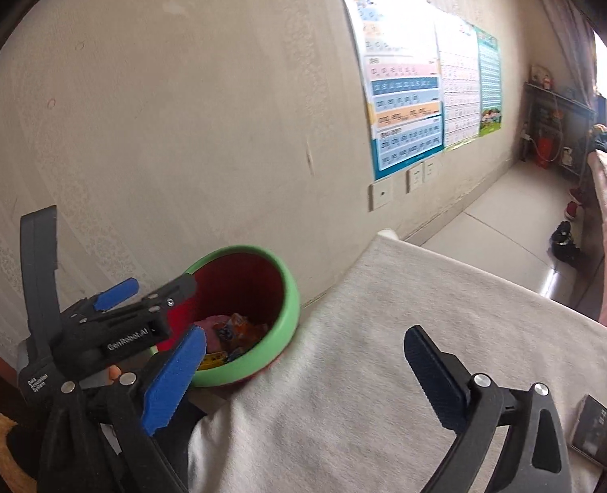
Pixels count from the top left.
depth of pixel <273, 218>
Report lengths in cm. 56.0 cm.
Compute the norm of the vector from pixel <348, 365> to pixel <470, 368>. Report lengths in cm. 14.6 cm.
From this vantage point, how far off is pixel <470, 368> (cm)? 20.6 cm.
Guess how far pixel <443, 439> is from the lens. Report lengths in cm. 15.8 cm.
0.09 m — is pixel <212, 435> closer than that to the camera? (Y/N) N.
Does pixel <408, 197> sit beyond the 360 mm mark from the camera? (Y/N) Y.
